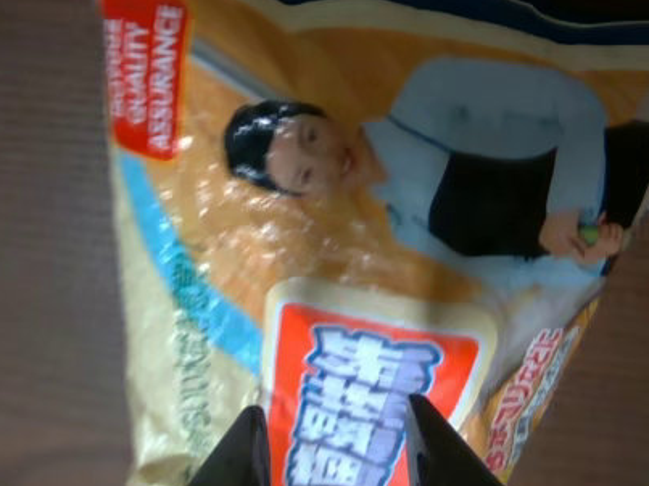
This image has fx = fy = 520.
### The bag seen at (x=400, y=145) - up or down from the gripper's centerline in the wrist image?
up

### what's the side-to-side gap from the fingers to the bag seen at (x=400, y=145)
Report lengths in cm.
right: 1.4 cm

### Still short of the bag seen at (x=400, y=145) after the jaws advance 5 cm straight ahead?
no

